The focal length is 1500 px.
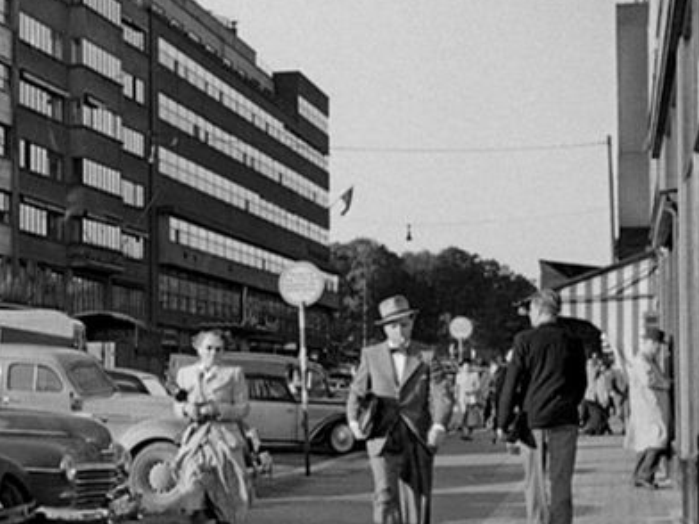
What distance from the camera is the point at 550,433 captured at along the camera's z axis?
455 inches

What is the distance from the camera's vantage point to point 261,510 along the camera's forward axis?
1667 centimetres

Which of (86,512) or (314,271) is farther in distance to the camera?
(314,271)

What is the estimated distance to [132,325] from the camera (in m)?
49.4

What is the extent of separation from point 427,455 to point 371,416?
2.31ft

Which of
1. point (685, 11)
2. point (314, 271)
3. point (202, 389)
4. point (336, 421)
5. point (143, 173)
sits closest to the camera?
point (202, 389)

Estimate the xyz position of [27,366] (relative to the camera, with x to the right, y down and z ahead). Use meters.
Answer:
(-3.84, 1.24, 17.76)

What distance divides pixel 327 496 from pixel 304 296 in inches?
198

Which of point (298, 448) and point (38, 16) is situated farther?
point (38, 16)

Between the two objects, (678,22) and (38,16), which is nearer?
(678,22)

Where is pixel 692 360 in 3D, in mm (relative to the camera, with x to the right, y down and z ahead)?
(2926, 849, 13019)

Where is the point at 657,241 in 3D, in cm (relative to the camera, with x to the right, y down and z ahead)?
(377, -25, 1878)

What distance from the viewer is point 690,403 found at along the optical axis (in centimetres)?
1310

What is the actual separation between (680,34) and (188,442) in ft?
20.8

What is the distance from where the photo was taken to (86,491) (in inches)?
526

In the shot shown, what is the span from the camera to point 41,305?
59785 millimetres

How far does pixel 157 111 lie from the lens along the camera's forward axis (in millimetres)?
79923

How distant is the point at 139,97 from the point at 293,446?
49.0m

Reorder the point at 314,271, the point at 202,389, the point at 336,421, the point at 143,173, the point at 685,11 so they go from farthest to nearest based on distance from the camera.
the point at 143,173 → the point at 336,421 → the point at 314,271 → the point at 685,11 → the point at 202,389

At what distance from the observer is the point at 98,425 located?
14686 millimetres

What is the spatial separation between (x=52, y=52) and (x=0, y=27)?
60.7 m

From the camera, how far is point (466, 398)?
37032 millimetres

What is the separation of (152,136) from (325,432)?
49787 millimetres
